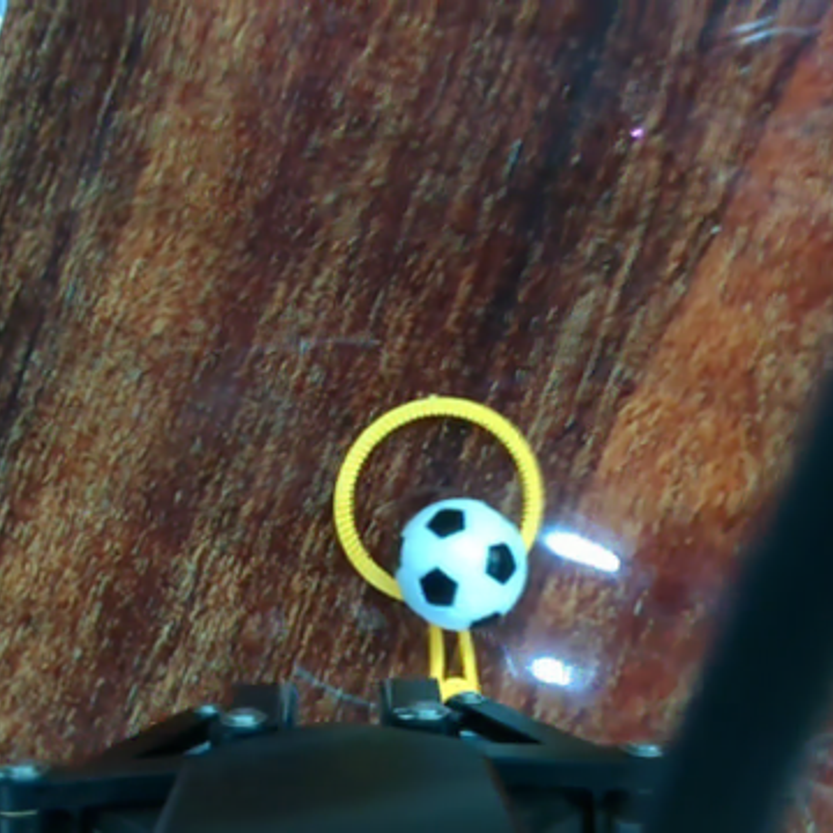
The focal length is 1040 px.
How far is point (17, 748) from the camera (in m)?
0.30
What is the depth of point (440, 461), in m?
0.30
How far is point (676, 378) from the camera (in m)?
0.30
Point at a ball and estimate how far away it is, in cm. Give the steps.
Location: (463, 554)
Edges: (452, 627), (474, 500)
Size in pixels = sqrt((474 - 452)^2 + (627 - 500)^2) = 129 px
Actual size: about 3.4 cm
Distance from the camera = focal length * actual size / size in pixels = 1040 * 3.4 / 129 = 27.4 cm
